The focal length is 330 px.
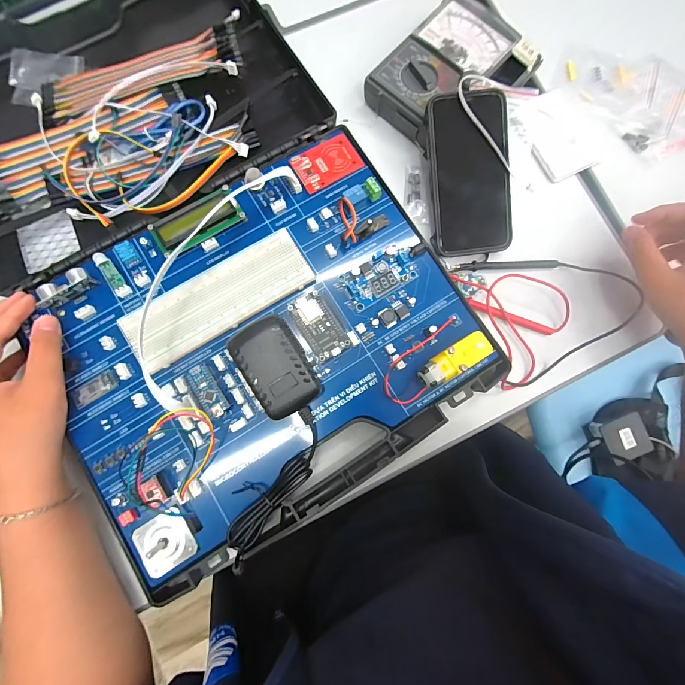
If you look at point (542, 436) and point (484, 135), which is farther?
point (542, 436)

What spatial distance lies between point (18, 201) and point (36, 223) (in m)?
0.025

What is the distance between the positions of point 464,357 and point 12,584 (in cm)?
37.4

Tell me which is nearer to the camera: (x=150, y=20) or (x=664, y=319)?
(x=664, y=319)

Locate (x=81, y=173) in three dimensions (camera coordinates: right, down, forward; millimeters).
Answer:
(-257, -166, 327)

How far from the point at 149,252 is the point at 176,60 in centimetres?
21.3

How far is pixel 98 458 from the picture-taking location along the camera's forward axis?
27.6 centimetres

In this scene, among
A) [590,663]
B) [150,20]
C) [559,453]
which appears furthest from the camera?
[559,453]

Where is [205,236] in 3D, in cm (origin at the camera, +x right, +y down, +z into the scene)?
(-12.4, -9.6, 30.0)

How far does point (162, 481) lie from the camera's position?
0.272 meters

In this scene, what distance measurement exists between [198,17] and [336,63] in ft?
0.593

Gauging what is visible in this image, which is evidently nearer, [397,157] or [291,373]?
[291,373]

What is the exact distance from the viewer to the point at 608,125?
37.9 cm

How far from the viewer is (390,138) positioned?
37.1 cm

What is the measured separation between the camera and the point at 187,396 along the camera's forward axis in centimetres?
27.9

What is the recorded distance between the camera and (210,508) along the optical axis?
27.6 centimetres

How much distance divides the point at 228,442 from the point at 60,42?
45.8cm

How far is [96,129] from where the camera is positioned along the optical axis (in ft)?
1.028

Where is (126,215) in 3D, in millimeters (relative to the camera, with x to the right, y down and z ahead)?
(-212, -125, 326)

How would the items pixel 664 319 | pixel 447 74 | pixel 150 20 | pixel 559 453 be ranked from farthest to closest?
pixel 559 453
pixel 150 20
pixel 447 74
pixel 664 319

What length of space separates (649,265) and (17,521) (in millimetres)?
542

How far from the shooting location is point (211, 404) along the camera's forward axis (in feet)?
0.901

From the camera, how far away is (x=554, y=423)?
604 millimetres
